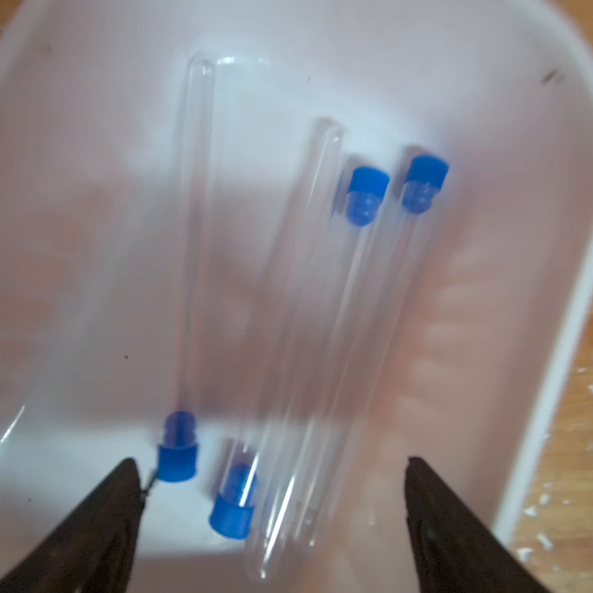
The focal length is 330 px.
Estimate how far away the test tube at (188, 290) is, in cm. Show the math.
Physical span ≈ 16.9 cm
Opposite edges: (175, 481), (206, 56)
Span in the image = sqrt((206 - 175)^2 + (481 - 56)^2) = 426 px
Distance from the camera = focal length * physical span / span in the image = 330 * 16.9 / 426 = 13.1 cm
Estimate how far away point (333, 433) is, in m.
0.142
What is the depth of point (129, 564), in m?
0.089
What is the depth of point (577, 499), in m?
0.155
